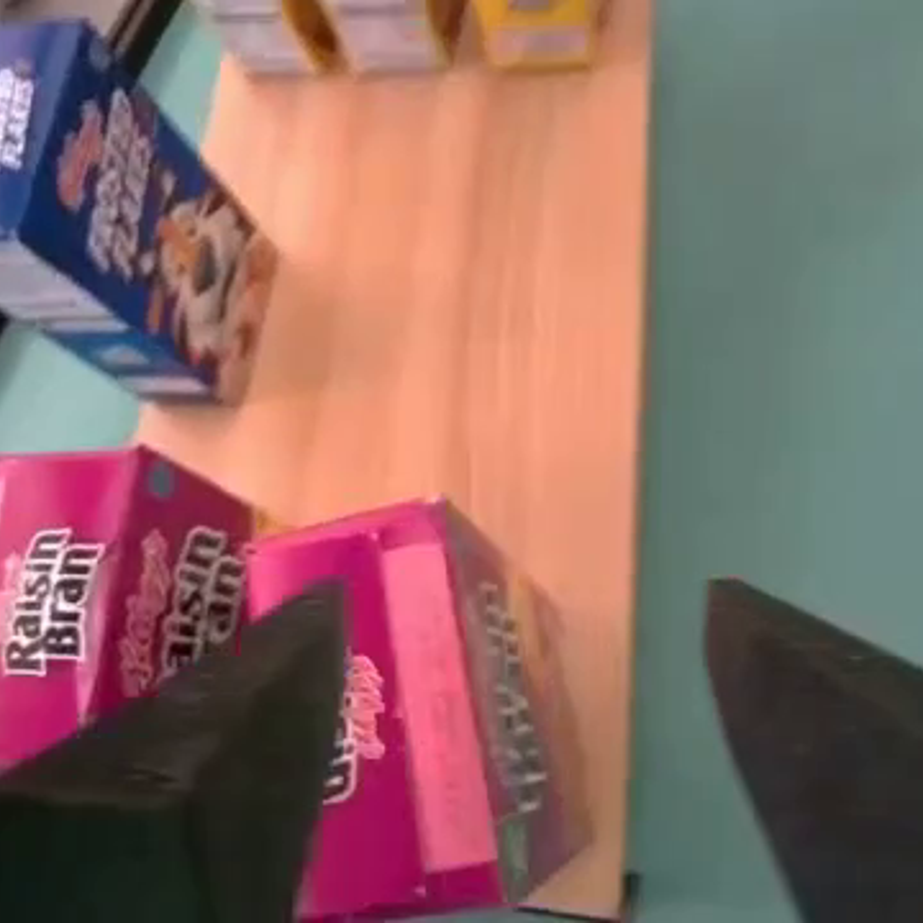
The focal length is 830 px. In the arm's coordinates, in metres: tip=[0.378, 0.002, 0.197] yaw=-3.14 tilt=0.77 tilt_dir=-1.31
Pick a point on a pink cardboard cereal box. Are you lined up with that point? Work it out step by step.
Pink cardboard cereal box: pixel (101, 560)
Spot straight below the gripper: (614, 724)
Gap right in the image ≈ -0.095 m
Gap up in the image ≈ 0.024 m
Image right, in the arm's axes = (cos(yaw), sin(yaw)) = (cos(-3.14), sin(-3.14)) = (-1.000, -0.002)
Image up, in the arm's axes = (-sin(yaw), cos(yaw)) = (0.002, -1.000)
Move = gap right × image right + gap up × image up = -0.095 × (-1.000, -0.002) + 0.024 × (0.002, -1.000) = (0.095, -0.024) m
Target = tip + move = (0.378, 0.002) + (0.095, -0.024) = (0.473, -0.022) m
Length of the move = √(0.095² + (-0.024)²) = 0.098 m
Lined up (within 0.02 m)? 0.098 ≥ 0.02, so no
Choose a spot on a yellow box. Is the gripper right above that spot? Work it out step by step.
Yellow box: pixel (529, 39)
Spot straight below the gripper: (614, 724)
Gap right in the image ≈ -0.012 m
Gap up in the image ≈ 0.250 m
Image right, in the arm's axes = (cos(yaw), sin(yaw)) = (cos(-3.14), sin(-3.14)) = (-1.000, -0.002)
Image up, in the arm's axes = (-sin(yaw), cos(yaw)) = (0.002, -1.000)
Move = gap right × image right + gap up × image up = -0.012 × (-1.000, -0.002) + 0.250 × (0.002, -1.000) = (0.013, -0.250) m
Target = tip + move = (0.378, 0.002) + (0.013, -0.250) = (0.391, -0.248) m
Length of the move = √(0.013² + (-0.250)²) = 0.250 m
Lined up (within 0.02 m)? 0.250 ≥ 0.02, so no
